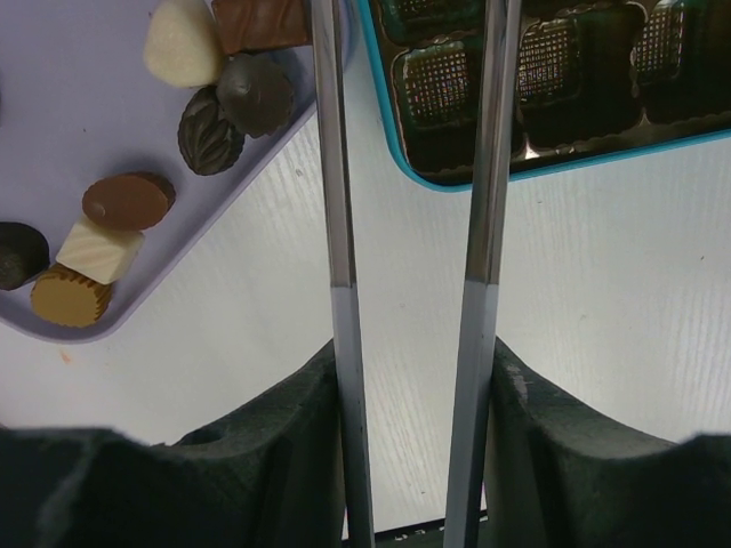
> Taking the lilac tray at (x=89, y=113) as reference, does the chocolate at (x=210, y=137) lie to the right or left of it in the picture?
right
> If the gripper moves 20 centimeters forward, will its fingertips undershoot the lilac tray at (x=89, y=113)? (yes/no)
no
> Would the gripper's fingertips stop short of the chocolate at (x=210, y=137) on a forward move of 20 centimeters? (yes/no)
no
